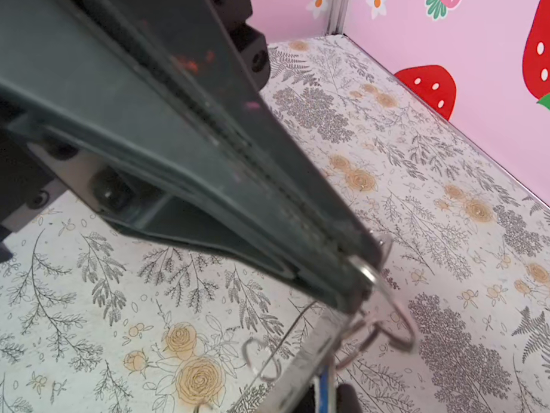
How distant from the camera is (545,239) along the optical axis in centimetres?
51.4

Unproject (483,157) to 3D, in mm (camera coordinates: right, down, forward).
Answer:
(343, -76, 618)

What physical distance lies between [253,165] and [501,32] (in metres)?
0.665

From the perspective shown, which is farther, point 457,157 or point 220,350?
point 457,157

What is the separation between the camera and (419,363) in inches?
15.30

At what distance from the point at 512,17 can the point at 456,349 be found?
0.468 m

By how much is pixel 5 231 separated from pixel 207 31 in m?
0.084

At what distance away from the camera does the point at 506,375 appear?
1.267 feet

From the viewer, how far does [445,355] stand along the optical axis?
1.297 ft

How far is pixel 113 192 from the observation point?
0.351 ft

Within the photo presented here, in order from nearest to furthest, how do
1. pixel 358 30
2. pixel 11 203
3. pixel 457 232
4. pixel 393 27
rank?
pixel 11 203 < pixel 457 232 < pixel 393 27 < pixel 358 30

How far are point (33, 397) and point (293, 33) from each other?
0.752 metres

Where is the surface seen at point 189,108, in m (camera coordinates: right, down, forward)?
(-0.015, -0.017, 0.074)

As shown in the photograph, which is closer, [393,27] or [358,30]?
[393,27]

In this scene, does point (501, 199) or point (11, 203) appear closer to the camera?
point (11, 203)

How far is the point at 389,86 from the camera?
0.730 m

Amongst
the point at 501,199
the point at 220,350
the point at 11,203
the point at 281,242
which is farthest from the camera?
the point at 501,199

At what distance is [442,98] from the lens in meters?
0.704

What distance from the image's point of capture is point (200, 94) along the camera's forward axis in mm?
72

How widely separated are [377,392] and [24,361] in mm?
300

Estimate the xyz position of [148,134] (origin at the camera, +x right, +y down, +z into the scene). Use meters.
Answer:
(-0.020, -0.011, 0.070)

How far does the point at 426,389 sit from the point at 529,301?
184 millimetres

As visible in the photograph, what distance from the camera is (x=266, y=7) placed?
0.798m
